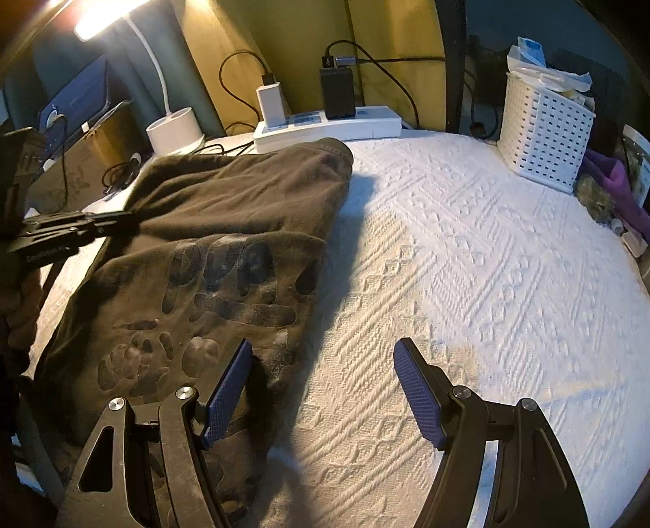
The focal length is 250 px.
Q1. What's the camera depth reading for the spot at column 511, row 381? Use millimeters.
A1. 100 mm

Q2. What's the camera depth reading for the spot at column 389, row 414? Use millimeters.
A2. 106 mm

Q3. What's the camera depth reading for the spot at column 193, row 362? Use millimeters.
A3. 120 mm

